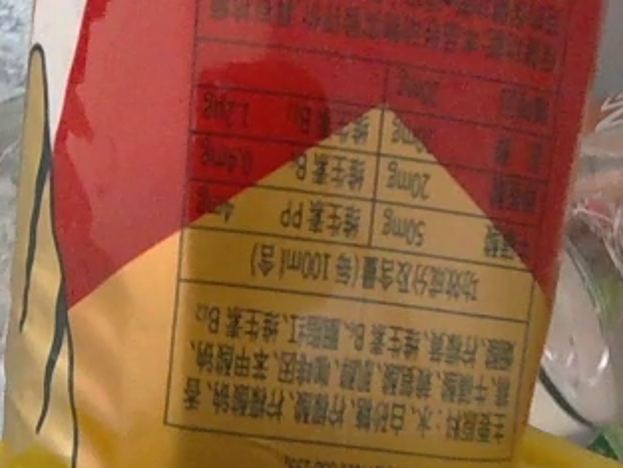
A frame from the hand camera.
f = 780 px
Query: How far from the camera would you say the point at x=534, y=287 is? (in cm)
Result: 7.1 cm
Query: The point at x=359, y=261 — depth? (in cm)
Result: 6.7 cm
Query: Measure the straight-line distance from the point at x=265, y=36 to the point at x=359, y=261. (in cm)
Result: 2.0 cm
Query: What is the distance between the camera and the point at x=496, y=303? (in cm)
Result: 6.9 cm
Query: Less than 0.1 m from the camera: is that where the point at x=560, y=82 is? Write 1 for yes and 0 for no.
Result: 1
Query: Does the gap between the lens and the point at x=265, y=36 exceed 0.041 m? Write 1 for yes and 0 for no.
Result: 1
